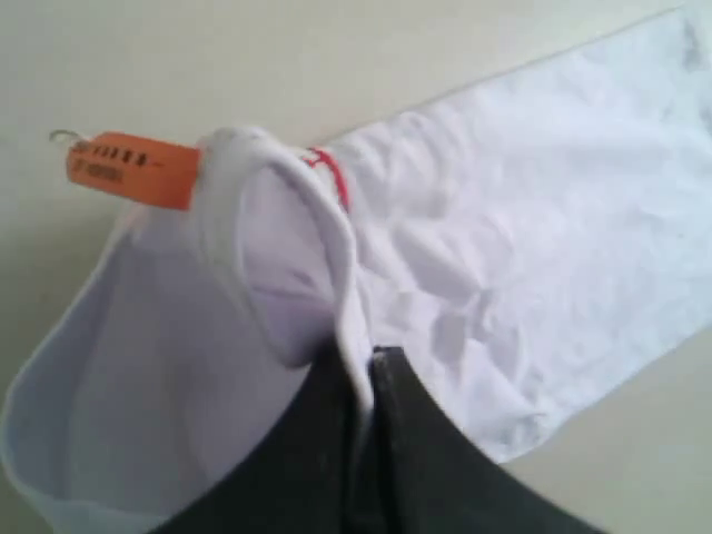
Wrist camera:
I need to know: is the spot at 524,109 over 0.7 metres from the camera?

No

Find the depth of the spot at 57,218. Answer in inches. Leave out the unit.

9.9

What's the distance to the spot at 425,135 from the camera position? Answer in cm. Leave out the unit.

34.1

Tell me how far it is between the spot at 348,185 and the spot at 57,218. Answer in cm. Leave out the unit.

14.8

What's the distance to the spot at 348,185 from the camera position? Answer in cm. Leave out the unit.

31.5

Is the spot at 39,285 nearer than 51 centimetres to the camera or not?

Yes

